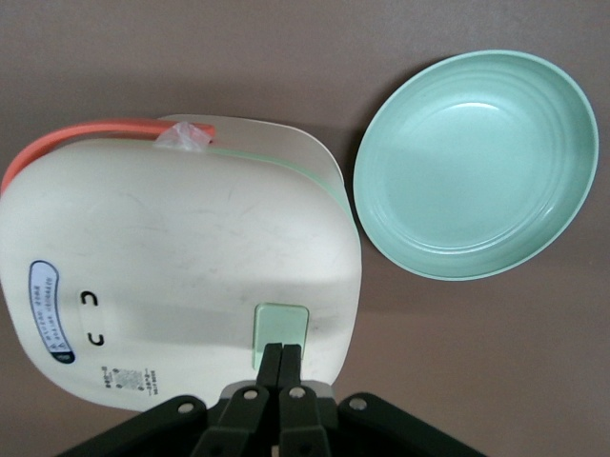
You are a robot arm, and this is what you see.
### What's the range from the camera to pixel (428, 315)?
39.8 centimetres

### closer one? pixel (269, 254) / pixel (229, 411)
pixel (229, 411)

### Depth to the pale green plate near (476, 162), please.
32.0 centimetres

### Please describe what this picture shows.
The picture shows a cream-coloured appliance with an orange handle beside a pale green round plate on a brownish surface, with a black gripper at the lower edge.

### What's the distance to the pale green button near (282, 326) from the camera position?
17.8 centimetres

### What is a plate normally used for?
It is normally used for serving or holding food.

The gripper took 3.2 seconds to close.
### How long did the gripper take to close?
3.2 seconds

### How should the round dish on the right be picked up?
It should be grasped gently by its rim and kept level.

